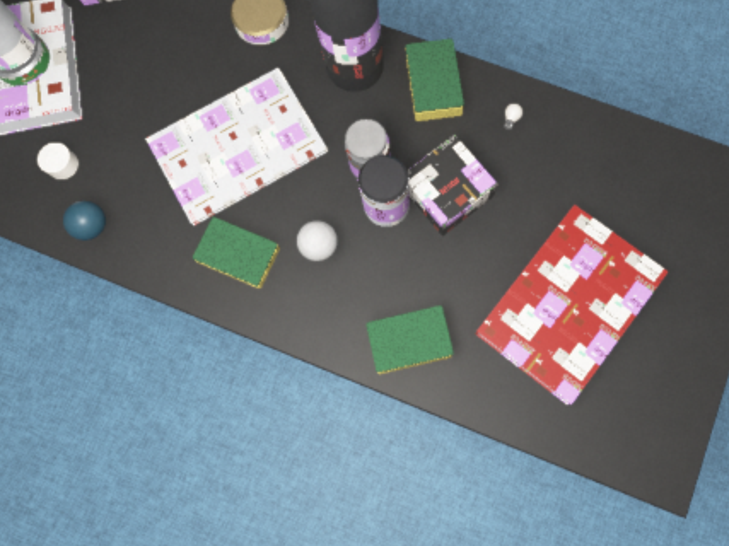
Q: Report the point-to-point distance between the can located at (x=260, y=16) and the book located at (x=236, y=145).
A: About 20.4 centimetres
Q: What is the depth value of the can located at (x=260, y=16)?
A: About 112.8 centimetres
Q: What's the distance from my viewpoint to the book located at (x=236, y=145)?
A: About 111.2 centimetres
